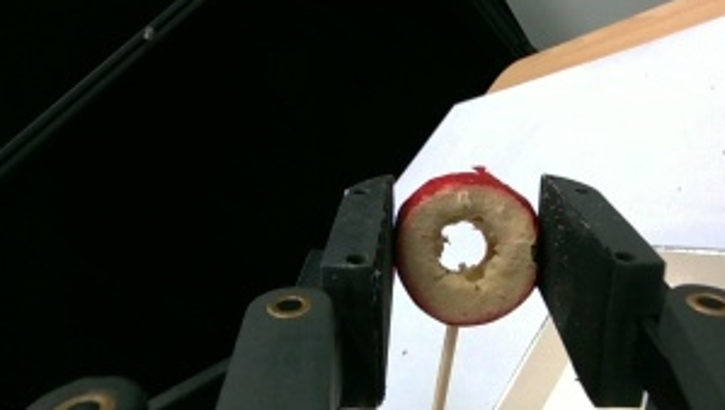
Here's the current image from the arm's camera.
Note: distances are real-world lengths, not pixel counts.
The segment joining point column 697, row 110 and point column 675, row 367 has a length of 28.2 cm.
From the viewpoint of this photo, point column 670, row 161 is 26.9 cm away.
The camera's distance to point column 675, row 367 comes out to 5.8 cm.
